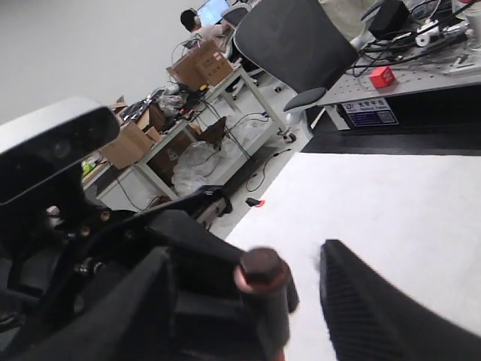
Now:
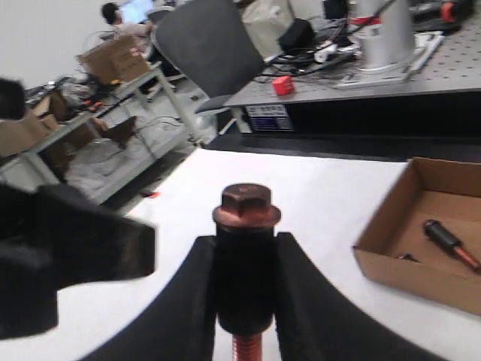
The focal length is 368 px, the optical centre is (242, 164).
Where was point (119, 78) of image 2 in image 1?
[206, 83]
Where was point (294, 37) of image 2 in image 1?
[387, 20]
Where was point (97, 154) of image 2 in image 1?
[196, 157]
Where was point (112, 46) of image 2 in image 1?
[196, 54]
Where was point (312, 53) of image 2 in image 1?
[411, 36]
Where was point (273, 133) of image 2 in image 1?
[375, 128]
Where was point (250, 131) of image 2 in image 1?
[348, 127]
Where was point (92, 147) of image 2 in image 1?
[191, 150]
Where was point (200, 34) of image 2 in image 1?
[281, 29]
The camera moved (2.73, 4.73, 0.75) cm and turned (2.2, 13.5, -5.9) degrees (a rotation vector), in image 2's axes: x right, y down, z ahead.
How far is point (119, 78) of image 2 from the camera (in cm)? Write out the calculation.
Match in image 1: (206, 83)
Lens distortion: small
With the camera's turn undone = (206, 83) rotated by (-2.2, -13.5, 5.9) degrees = (124, 86)
Disparity in y = 86 - 78 = 8 px, too small to triangulate
Depth by eye ≈ 243.8 cm
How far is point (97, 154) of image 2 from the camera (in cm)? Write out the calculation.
Match in image 1: (196, 157)
Lens distortion: small
With the camera's turn undone = (196, 157) rotated by (-2.2, -13.5, 5.9) degrees = (104, 162)
Disparity in y = 162 - 154 = 8 px, too small to triangulate
Depth by eye ≈ 239.7 cm
